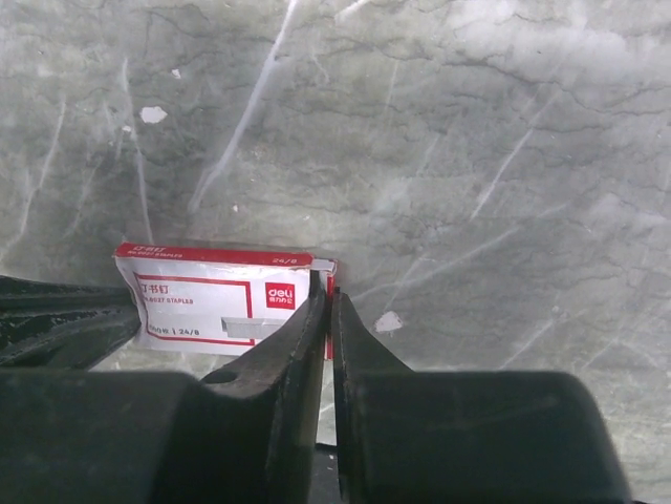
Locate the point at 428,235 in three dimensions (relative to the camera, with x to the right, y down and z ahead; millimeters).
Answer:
(28, -5, 137)

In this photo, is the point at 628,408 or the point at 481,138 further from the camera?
the point at 628,408

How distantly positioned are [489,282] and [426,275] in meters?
0.022

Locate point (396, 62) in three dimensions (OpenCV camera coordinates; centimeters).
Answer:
(1.5, -5.2, 11.4)

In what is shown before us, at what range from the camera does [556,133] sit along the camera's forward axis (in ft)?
0.390

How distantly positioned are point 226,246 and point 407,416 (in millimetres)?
124

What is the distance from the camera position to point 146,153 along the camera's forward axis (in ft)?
0.437

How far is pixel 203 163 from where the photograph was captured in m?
0.133

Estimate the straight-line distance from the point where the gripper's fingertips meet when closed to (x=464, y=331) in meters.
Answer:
0.052

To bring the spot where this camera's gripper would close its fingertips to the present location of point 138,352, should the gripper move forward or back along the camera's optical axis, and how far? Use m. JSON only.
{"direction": "forward", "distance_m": 0.023}

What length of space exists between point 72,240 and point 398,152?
0.122 m

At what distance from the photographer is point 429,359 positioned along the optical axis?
0.160 m

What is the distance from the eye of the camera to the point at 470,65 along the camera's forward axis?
113 mm

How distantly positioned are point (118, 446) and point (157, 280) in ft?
0.399

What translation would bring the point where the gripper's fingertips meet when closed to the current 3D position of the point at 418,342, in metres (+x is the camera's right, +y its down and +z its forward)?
(0.034, 0.017, 0.007)

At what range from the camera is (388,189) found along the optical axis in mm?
131

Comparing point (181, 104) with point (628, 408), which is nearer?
point (181, 104)

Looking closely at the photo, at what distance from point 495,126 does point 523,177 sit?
0.019 metres

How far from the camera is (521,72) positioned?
113mm

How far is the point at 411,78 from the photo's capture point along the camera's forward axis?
0.116 metres

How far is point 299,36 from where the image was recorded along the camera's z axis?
114mm

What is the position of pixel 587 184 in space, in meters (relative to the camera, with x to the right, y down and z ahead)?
(0.074, -0.020, 0.124)

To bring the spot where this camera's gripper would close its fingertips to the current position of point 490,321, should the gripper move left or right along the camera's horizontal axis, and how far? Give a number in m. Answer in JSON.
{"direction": "right", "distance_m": 0.059}

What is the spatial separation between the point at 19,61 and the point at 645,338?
227 millimetres
